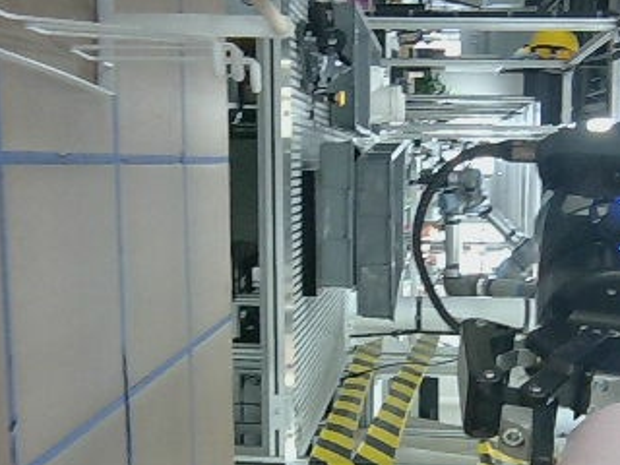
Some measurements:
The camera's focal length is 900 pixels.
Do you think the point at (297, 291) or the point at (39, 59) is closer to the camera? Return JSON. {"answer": "point at (39, 59)"}
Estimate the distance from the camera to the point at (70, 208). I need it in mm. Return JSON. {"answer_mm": 788}
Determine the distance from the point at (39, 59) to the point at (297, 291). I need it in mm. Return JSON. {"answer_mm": 1294}
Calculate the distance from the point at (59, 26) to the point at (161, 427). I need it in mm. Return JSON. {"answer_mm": 491}
